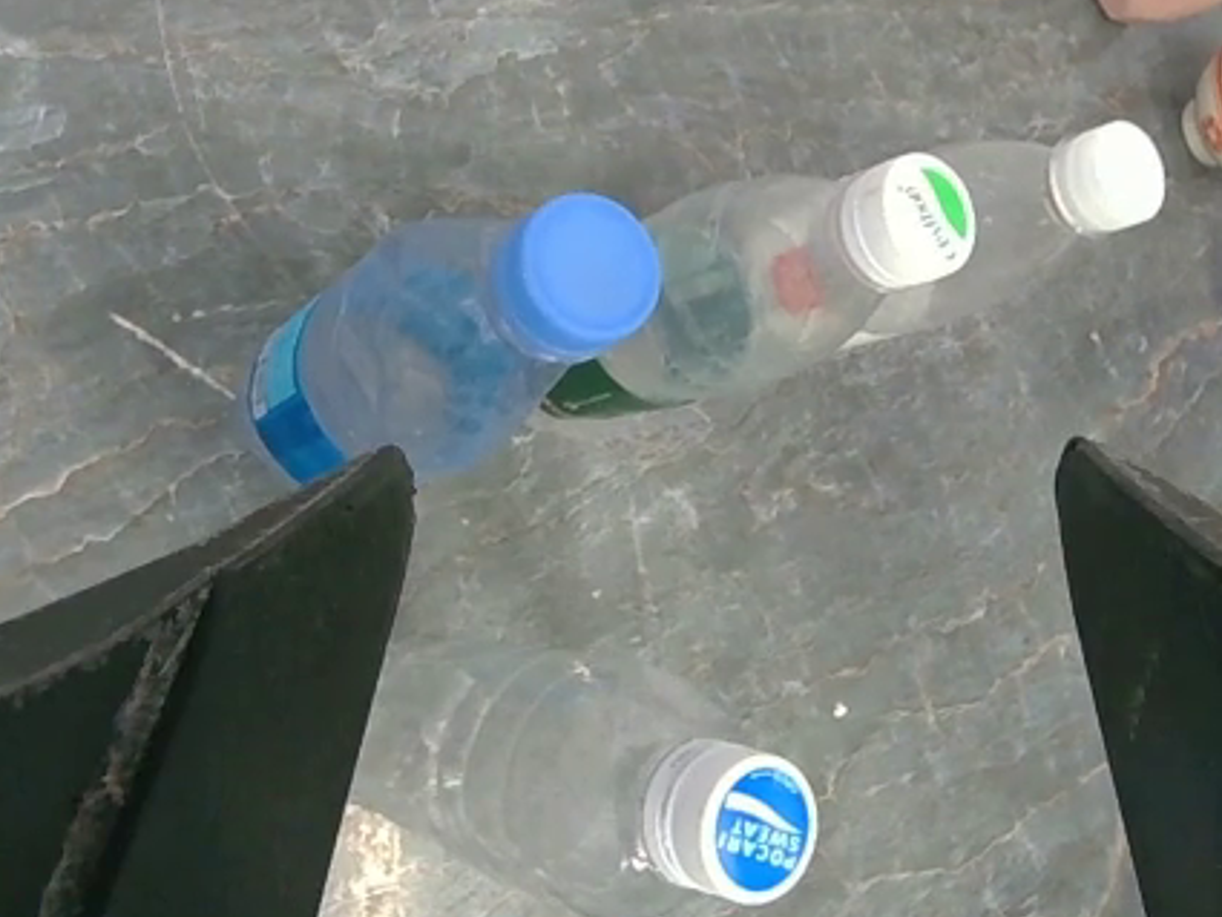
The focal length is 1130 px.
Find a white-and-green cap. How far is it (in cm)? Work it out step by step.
Pixel: (907, 222)
Opposite edges: (890, 158), (921, 284)
Size in the image = sqrt((921 - 890)**2 + (284 - 158)**2) = 130 px
Actual size ~ 3.2 cm
Distance from the camera = focal length * actual size / size in the image = 1130 * 3.2 / 130 = 27.8 cm
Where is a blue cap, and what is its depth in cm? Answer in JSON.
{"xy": [579, 271], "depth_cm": 22.7}
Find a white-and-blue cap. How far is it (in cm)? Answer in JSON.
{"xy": [728, 820], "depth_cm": 23.0}
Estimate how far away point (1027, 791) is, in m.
0.570
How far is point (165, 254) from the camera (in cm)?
38.7
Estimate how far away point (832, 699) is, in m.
0.512
